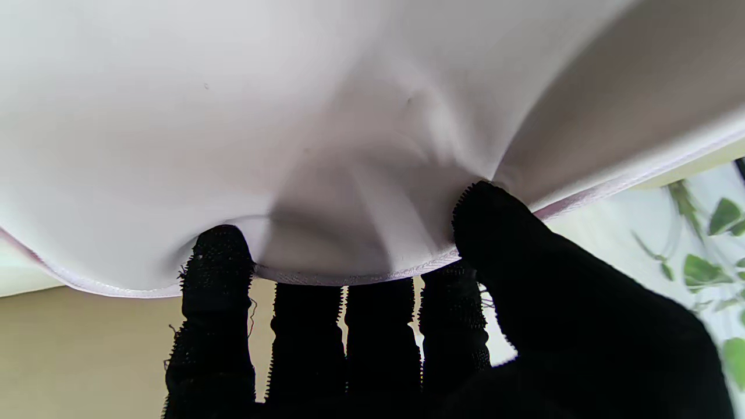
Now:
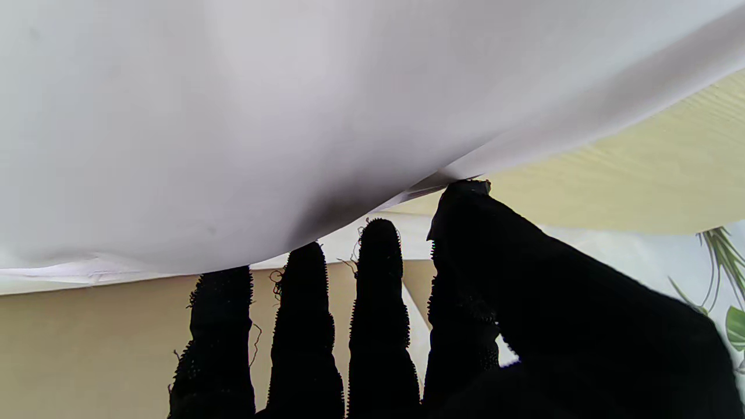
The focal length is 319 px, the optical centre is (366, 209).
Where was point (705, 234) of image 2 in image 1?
[668, 187]
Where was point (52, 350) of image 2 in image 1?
[21, 353]
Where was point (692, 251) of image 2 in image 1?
[654, 203]
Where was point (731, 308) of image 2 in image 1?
[689, 256]
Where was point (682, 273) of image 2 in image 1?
[644, 225]
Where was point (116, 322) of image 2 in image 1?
[83, 320]
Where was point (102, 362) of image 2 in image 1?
[74, 360]
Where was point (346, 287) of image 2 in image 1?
hidden
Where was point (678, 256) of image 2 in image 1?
[642, 210]
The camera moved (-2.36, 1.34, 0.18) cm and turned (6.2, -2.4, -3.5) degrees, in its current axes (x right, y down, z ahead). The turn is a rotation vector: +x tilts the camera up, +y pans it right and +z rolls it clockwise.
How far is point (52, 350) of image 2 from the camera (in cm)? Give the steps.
Match in image 1: (21, 353)
Lens distortion: too large to triangulate
Estimated depth ≈ 22.1 cm
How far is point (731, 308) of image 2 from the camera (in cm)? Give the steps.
Match in image 1: (689, 256)
Lens distortion: too large to triangulate
Estimated depth ≈ 61.7 cm
